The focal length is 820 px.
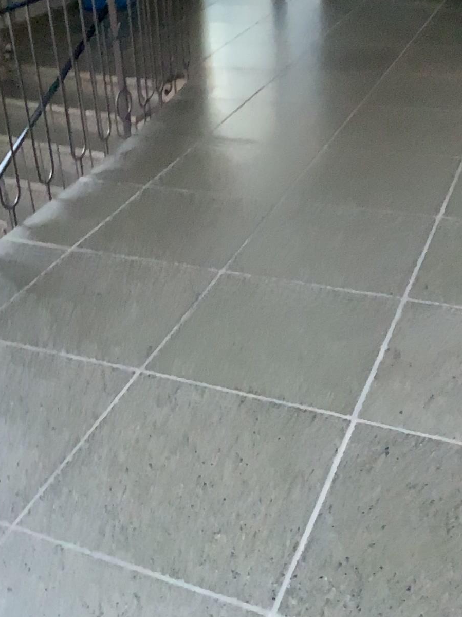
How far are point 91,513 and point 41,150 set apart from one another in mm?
2776

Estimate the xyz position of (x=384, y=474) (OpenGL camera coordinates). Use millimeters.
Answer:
(386, -415, -2142)

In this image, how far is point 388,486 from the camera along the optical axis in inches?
83.0

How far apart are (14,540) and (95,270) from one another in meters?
1.34

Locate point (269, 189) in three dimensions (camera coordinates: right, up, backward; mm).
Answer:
(175, 544, -3713)

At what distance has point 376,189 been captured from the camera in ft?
11.9

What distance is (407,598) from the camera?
1837mm

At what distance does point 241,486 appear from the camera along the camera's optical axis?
2140mm

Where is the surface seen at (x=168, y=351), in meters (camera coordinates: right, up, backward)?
(-0.20, -0.14, -2.67)

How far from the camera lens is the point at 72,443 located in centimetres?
231

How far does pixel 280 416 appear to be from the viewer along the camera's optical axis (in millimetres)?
2365

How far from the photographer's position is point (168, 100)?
4.78 metres

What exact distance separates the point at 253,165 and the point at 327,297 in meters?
1.26

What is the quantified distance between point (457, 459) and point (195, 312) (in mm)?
1041

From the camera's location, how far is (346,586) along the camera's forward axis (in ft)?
6.13

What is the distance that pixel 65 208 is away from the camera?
367 cm
